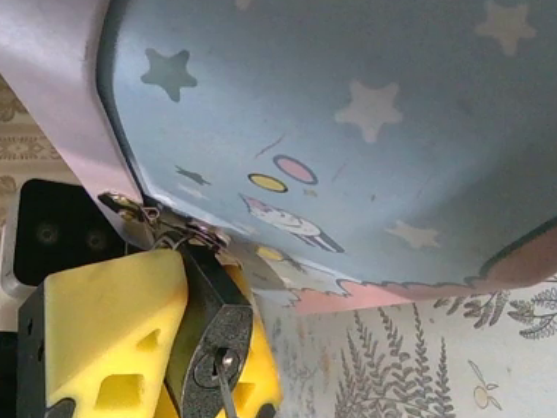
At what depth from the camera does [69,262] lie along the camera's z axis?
0.667 feet

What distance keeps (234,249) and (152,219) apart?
0.081ft

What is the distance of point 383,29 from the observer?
66 millimetres

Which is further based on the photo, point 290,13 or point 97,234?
point 97,234

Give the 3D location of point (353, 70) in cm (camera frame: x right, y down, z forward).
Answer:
(0.8, -1.6, 6.7)

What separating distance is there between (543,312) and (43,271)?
0.165m

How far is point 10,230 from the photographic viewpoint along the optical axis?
0.201m

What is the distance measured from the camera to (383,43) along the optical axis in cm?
6.6

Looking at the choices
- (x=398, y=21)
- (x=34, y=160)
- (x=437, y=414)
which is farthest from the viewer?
(x=34, y=160)

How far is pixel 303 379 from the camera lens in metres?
0.434

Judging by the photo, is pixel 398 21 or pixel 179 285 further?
pixel 179 285

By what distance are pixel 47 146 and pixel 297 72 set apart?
29.67 inches

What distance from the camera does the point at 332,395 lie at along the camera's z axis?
368 mm

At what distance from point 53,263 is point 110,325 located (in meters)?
0.090

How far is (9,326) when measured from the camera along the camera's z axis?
201mm

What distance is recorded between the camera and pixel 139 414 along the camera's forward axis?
0.129 metres

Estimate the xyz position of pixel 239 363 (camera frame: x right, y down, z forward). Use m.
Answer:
(-0.009, 0.034, 0.124)

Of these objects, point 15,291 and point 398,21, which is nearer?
point 398,21

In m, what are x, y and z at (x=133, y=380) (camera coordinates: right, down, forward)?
(-0.034, 0.040, 0.129)

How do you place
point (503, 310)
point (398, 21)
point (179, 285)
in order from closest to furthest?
point (398, 21) < point (179, 285) < point (503, 310)

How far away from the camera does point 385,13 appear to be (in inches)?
2.59

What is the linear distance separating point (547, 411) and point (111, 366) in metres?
0.131

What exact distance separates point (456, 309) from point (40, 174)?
654mm
